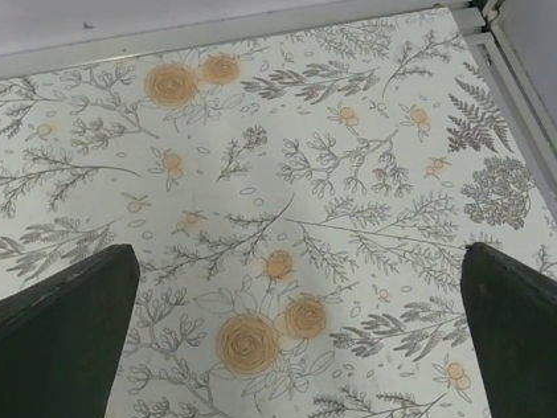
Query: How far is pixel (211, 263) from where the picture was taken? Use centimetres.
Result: Roughly 38.6 centimetres
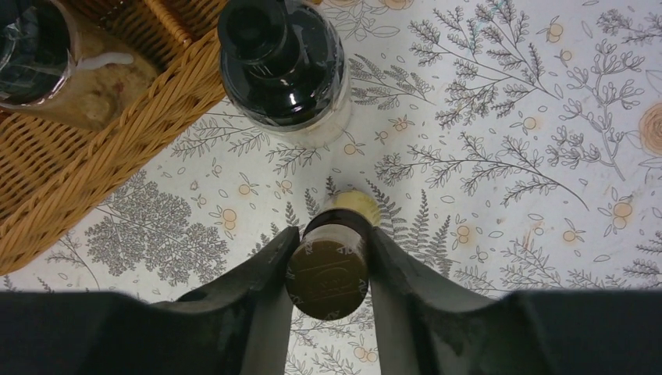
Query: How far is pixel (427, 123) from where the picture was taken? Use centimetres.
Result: Roughly 25.4 centimetres
